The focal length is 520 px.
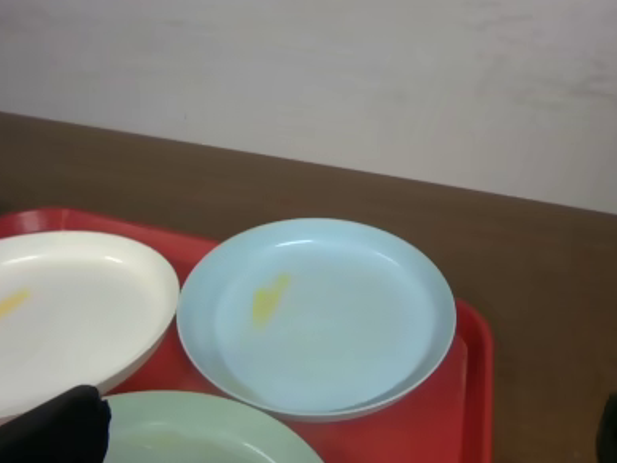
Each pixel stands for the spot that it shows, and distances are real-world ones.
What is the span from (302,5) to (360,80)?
101 mm

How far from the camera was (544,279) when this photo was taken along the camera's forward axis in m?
0.435

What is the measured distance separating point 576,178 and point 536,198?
48mm

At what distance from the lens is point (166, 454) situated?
27.3 cm

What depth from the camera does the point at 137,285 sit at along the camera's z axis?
15.47 inches

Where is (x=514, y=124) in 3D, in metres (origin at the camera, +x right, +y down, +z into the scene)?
(0.227, -0.117, 0.549)

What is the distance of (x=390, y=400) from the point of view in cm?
29.5

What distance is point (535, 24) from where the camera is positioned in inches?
19.58

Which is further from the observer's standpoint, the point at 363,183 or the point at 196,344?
the point at 363,183

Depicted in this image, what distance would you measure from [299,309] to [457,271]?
154mm

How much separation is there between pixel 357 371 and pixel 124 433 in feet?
0.448

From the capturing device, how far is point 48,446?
0.081m

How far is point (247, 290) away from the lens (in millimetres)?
382

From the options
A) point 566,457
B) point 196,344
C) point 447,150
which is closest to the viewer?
point 566,457

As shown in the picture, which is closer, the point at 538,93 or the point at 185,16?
the point at 538,93

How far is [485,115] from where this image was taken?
55.4cm

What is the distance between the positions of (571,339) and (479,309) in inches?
2.74

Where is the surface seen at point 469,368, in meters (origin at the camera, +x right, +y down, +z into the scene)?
(0.106, 0.090, 0.332)

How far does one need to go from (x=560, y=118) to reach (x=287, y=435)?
0.445m

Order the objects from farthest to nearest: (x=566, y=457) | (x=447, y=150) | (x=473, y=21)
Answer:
(x=447, y=150) → (x=473, y=21) → (x=566, y=457)

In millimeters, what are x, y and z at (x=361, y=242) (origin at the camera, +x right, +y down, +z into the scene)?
(45, 9, 424)

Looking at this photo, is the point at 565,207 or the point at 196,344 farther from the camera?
the point at 565,207

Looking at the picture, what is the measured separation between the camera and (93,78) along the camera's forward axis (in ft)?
2.229
